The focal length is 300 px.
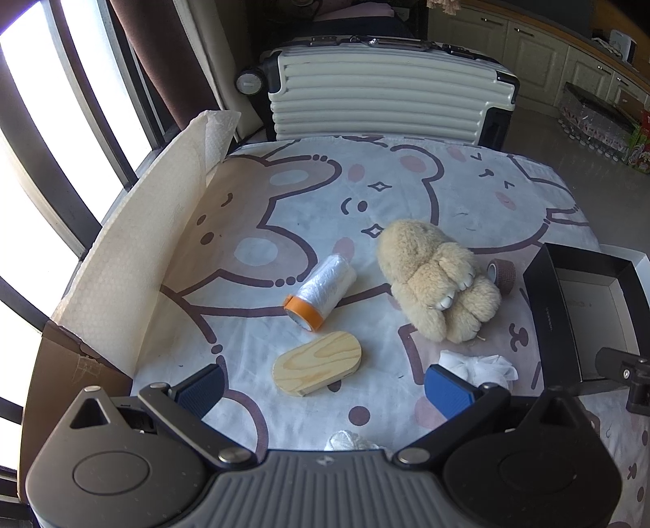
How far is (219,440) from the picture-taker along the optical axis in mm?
63

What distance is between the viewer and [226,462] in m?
0.054

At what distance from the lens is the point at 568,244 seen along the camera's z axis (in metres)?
0.320

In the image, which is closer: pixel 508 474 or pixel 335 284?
pixel 508 474

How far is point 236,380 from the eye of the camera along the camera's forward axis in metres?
0.295

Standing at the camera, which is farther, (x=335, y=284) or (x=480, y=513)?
(x=335, y=284)

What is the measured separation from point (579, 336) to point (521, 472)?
13.83 inches

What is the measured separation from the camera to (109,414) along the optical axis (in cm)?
6.2

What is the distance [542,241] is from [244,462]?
16.75 inches

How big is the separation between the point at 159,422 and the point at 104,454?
0.024 metres

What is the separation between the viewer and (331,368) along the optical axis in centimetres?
27.5

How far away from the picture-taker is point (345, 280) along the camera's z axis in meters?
0.311

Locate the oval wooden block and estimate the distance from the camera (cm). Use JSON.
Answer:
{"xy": [318, 362], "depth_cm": 27.9}

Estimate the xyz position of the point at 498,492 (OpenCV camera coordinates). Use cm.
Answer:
(3.2, 3.9, 3.9)

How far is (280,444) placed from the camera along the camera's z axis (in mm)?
260

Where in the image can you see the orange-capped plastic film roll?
(320, 289)

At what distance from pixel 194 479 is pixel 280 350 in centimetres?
26.8

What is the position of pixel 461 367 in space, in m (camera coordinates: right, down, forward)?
(0.125, 0.082, 0.257)
